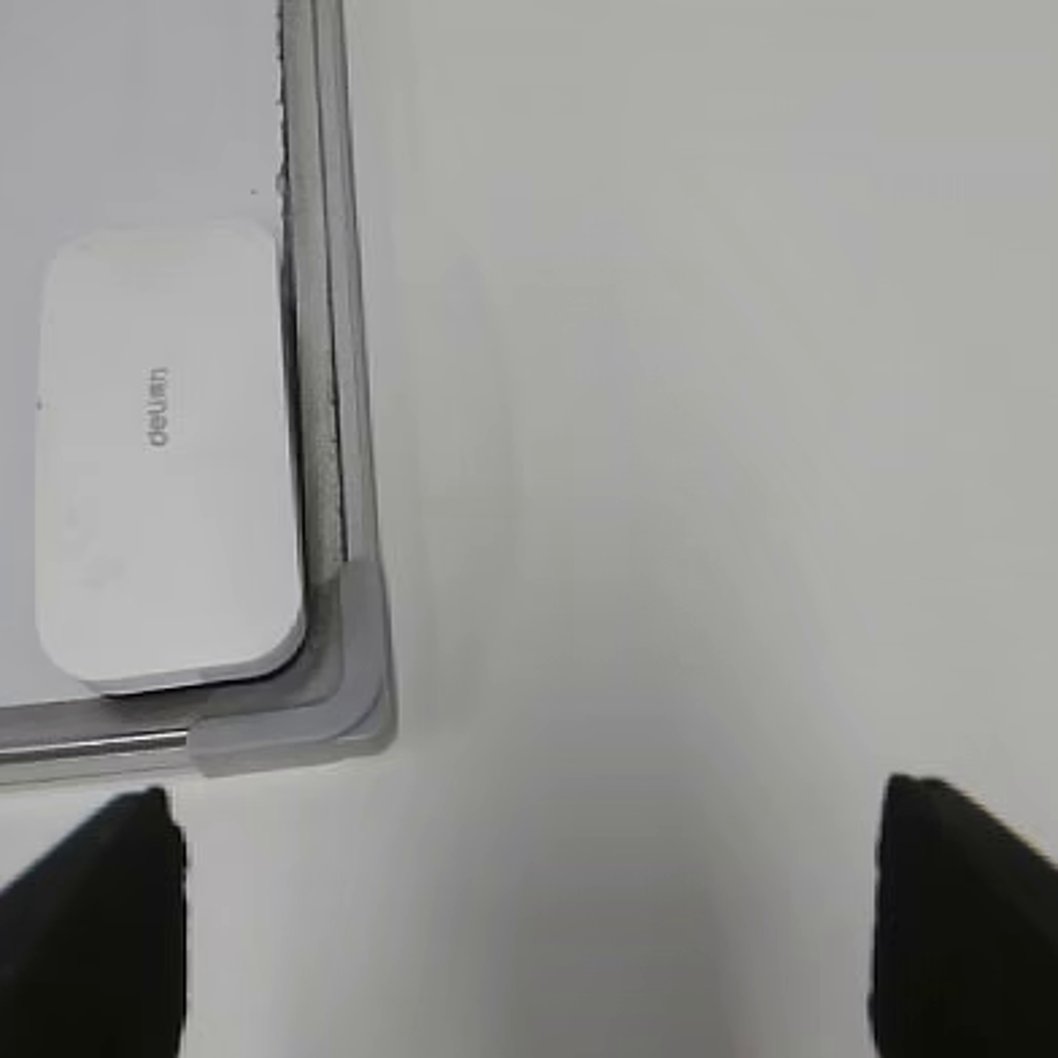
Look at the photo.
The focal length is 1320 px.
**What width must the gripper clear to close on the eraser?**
My estimate is 6.2 centimetres.

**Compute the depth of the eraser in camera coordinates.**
32.3 centimetres.

